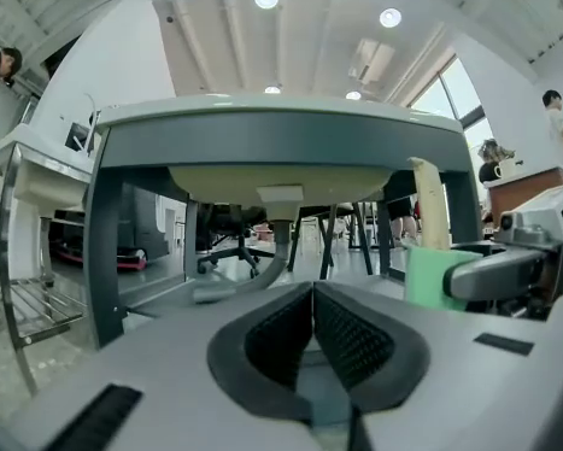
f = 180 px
Question: Which has the larger distance to the camera, the spot at x=180, y=228 or the spot at x=213, y=113?
(A) the spot at x=180, y=228 (B) the spot at x=213, y=113
Answer: (A)

Question: Please report the distance between the lens and the spot at x=286, y=80.
(A) 11.71 metres (B) 5.40 metres
Answer: (B)

Question: Can you tell how far the spot at x=459, y=97 is from the camera?
(A) 1.62 metres (B) 3.45 metres (C) 2.36 metres (D) 5.04 metres
Answer: (C)

Question: Which is nearer to the camera, would you say: the spot at x=382, y=51 or the spot at x=336, y=82?
(A) the spot at x=382, y=51 (B) the spot at x=336, y=82
Answer: (A)

Question: I want to know how far the spot at x=437, y=78 is from the camera.
(A) 2.86 metres (B) 1.59 metres
Answer: (A)

Question: Estimate the distance that separates the spot at x=180, y=228 and the spot at x=286, y=80.
(A) 8.71 metres (B) 6.06 metres (C) 4.22 metres
Answer: (B)

